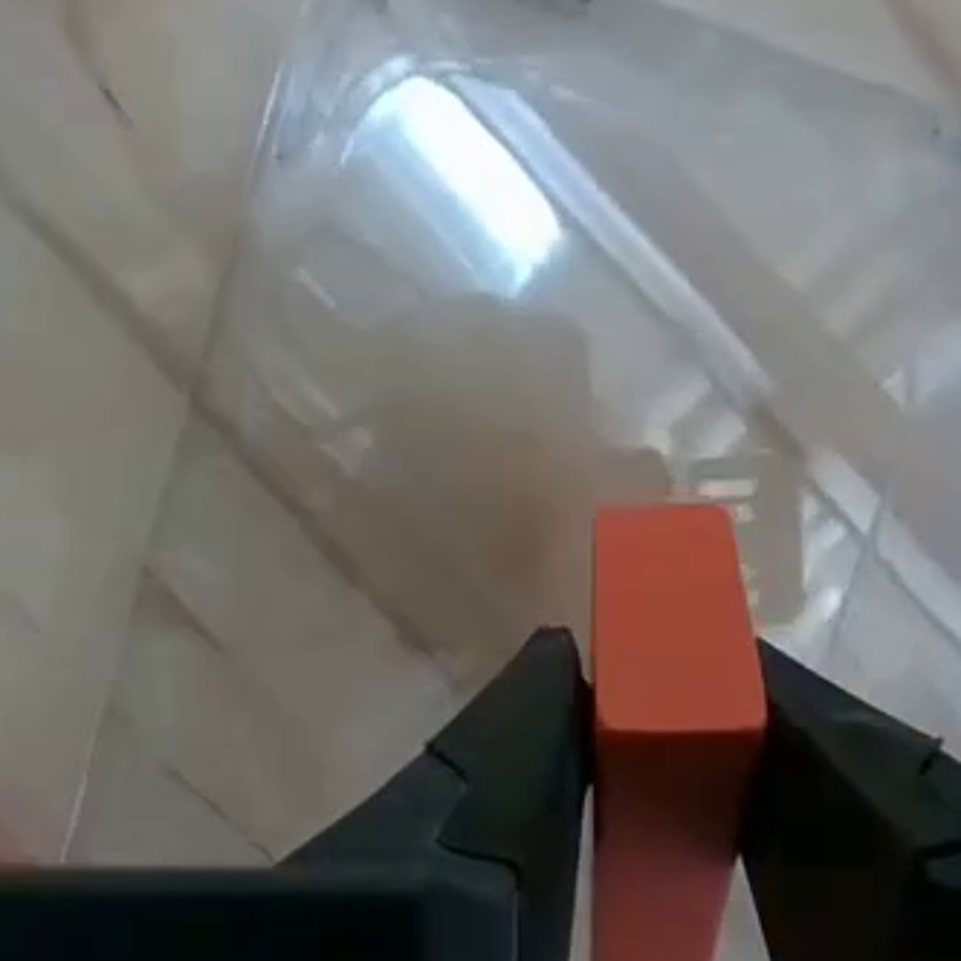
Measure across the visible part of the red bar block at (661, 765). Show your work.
Physical span ≈ 1.5 cm
Endpoints: (597, 765), (754, 765)
Apparent span = 754 − 597 = 157 px
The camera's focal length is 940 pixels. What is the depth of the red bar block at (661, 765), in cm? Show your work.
Distance = focal length × physical span / apparent span = 940 × 1.5 / 157 = 9.0 cm
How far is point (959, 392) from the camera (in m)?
0.166
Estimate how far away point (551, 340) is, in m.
0.159
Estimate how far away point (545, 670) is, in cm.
9.4
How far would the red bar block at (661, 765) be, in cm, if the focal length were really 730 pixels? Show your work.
Distance = focal length × physical span / apparent span = 730 × 1.5 / 157 = 7.0 cm
